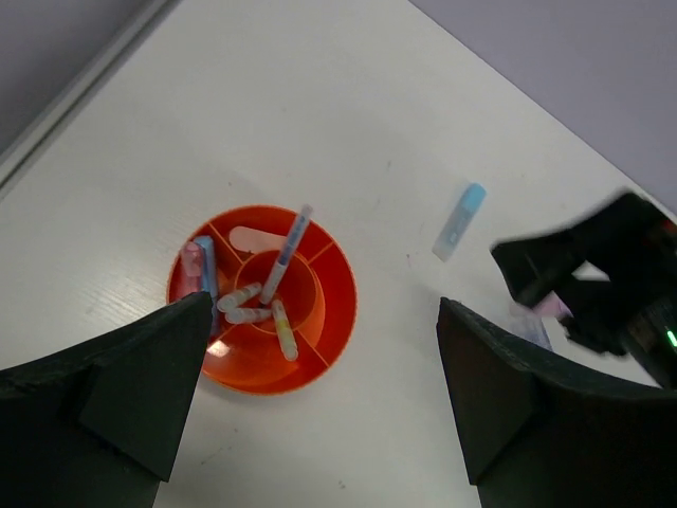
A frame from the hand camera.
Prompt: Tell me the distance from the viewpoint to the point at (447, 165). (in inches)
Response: Roughly 21.6 inches.

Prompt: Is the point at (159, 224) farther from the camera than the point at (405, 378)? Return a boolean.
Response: False

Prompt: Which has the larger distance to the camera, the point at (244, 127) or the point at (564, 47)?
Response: My answer is the point at (564, 47).

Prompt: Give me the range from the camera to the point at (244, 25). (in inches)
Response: That's 18.8 inches.

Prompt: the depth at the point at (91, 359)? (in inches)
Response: It's 3.3 inches away.

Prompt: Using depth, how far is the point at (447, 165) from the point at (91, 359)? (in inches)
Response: The distance is about 20.6 inches.

